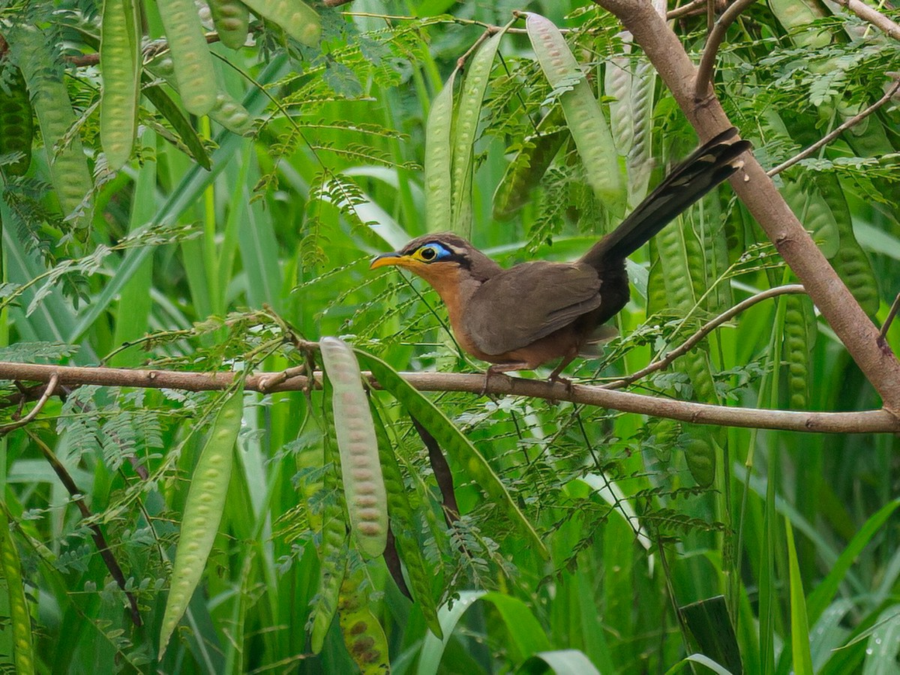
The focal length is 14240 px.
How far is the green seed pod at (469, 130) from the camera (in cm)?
785.4
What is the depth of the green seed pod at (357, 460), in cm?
766.0
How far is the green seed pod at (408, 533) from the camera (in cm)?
773.8
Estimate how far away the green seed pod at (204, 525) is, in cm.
768.4
